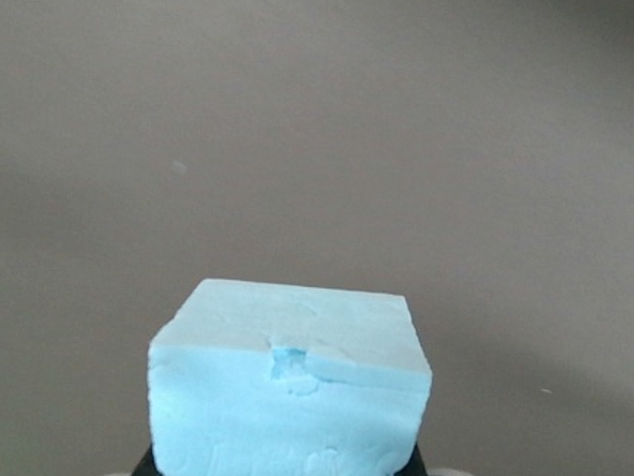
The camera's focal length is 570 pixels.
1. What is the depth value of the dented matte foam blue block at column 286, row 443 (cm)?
11.6 centimetres
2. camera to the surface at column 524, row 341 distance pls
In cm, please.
52.8 centimetres
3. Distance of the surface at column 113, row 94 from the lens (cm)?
49.2 centimetres
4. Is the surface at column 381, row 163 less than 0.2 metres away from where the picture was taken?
No
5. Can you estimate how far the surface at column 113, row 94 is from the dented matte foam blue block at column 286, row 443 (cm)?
44.3 centimetres
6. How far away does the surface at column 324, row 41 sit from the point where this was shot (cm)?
47.6 centimetres
